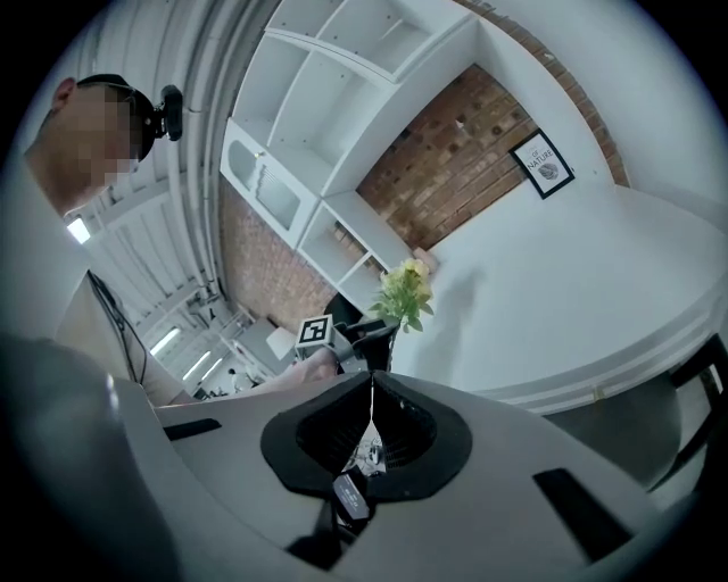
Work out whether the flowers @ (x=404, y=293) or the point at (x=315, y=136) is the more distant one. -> The point at (x=315, y=136), it's more distant.
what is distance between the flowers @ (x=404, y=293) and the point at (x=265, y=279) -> Looks like 1.770 m.
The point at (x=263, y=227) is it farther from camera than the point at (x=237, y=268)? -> no
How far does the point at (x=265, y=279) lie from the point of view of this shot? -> About 1.634 m from the camera.
